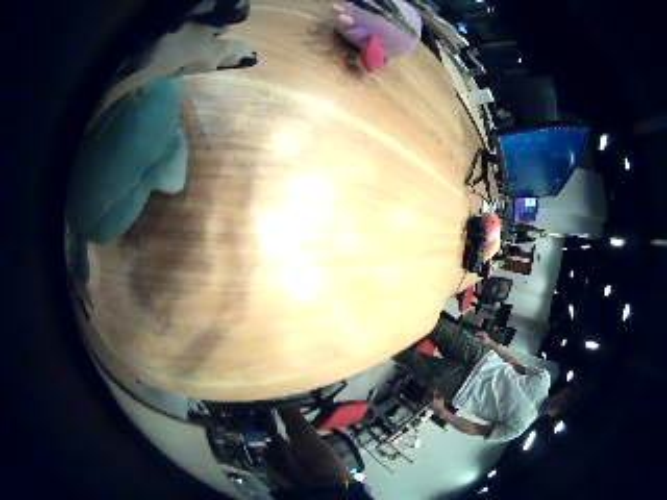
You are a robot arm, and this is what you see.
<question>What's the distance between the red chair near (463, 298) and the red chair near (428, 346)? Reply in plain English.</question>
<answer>Somewhere around 40.6 inches.</answer>
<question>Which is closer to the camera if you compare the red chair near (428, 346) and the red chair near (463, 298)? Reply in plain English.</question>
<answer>Going with the red chair near (428, 346).</answer>
